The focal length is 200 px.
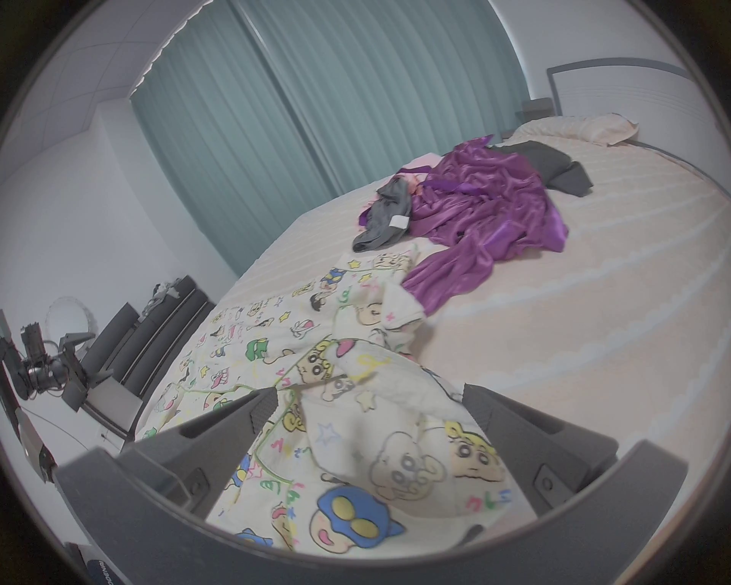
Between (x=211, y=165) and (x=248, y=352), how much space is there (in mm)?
2097

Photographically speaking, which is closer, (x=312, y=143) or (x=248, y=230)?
(x=312, y=143)

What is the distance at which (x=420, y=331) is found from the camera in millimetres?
183

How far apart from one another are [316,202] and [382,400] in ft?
5.70

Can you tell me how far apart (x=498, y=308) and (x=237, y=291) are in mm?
694

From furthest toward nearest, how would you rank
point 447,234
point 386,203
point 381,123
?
point 381,123 → point 386,203 → point 447,234

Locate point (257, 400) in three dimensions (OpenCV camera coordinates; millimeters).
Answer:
(-46, 47, 72)

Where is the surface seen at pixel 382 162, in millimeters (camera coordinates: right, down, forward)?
(134, -985, 1331)

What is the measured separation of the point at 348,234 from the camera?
50.5 centimetres

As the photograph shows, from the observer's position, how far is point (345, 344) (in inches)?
6.49

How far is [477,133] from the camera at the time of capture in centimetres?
110.7

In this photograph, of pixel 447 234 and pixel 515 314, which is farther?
pixel 447 234

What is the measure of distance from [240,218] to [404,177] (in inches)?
77.02

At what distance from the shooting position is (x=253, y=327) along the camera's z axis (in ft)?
1.05

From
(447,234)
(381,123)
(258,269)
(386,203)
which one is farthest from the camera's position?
(381,123)

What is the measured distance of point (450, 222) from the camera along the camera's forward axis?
0.911 feet

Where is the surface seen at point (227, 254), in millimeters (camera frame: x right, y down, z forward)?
(-1605, -448, 1988)

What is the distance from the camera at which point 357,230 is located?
49.6 centimetres

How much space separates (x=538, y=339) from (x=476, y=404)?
97mm

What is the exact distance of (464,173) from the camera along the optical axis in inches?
10.62

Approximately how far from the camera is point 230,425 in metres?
0.05

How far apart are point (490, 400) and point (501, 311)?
118mm

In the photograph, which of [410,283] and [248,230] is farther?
[248,230]
